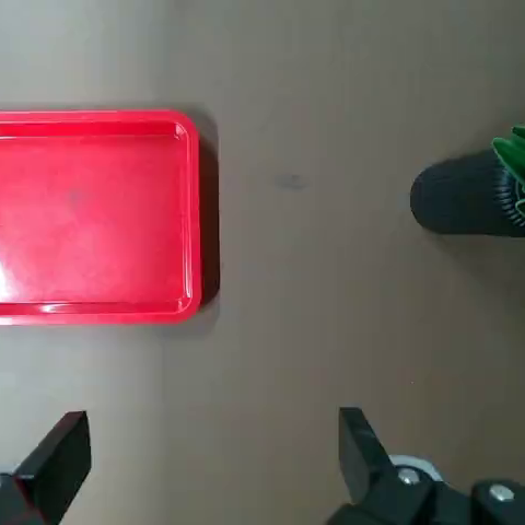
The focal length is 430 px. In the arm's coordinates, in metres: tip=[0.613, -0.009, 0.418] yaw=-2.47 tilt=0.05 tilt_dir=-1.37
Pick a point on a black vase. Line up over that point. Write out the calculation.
Black vase: pixel (462, 196)
Spot straight below the gripper: (229, 282)
Error right in the image ≈ 0.244 m
Error up in the image ≈ 0.103 m
Image right, in the arm's axes = (cos(yaw), sin(yaw)) = (cos(-2.47), sin(-2.47)) = (-0.783, -0.622)
Image up, in the arm's axes = (-sin(yaw), cos(yaw)) = (0.622, -0.783)
Move = error right × image right + error up × image up = 0.244 × (-0.783, -0.622) + 0.103 × (0.622, -0.783) = (-0.127, -0.232) m
New position = tip + move = (0.613, -0.009) + (-0.127, -0.232) = (0.486, -0.241) m
Length of the move = √((-0.127)² + (-0.232)²) = 0.264 m
Lined up before moving (within 0.02 m)? 0.264 ≥ 0.02, so no
